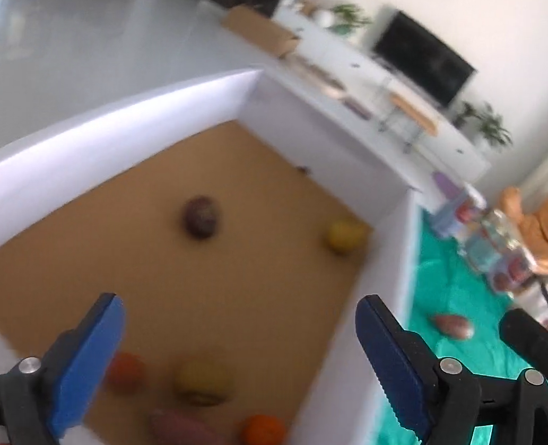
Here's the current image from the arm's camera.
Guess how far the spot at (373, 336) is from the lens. 98 millimetres or so.
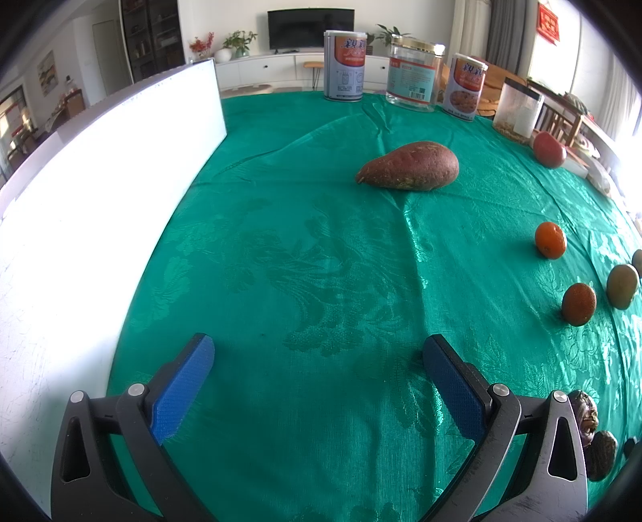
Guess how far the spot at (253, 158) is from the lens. 213 millimetres or so.
